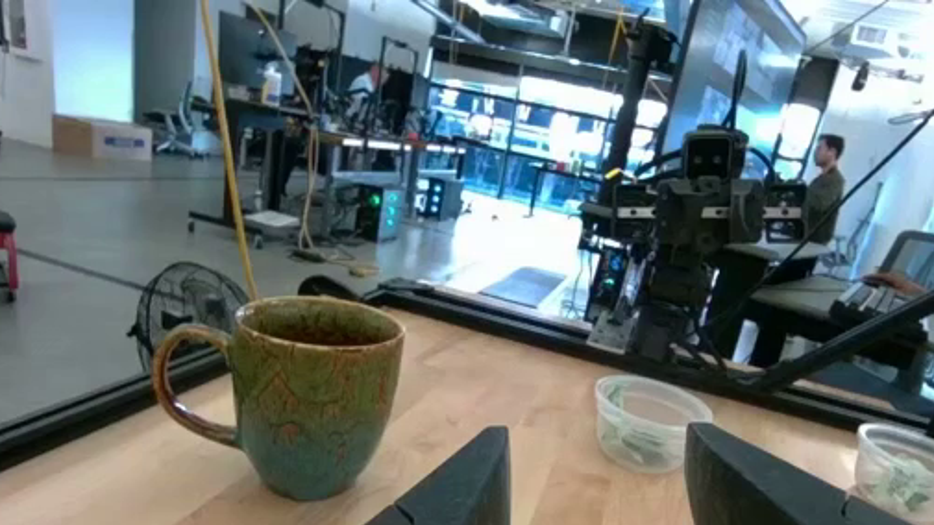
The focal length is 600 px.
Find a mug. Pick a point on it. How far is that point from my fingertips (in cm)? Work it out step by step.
Where the fingertips would meet: at (595, 444), depth: about 11.0 cm
Mug: at (315, 348), depth: about 34.2 cm
Ahead = object depth - fingertip depth = 34.2 - 11.0 = 23.2 cm
Right of the fingertips: about -13.8 cm
Down from the fingertips: about -1.4 cm
Distance = sqrt(ahead^2 + right^2 + down^2) = sqrt(23.2^2 + (-13.8)^2 + (-1.4)^2) = 27.0 cm
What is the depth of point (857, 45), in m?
4.961
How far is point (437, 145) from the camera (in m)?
5.252
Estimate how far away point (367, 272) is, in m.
4.217
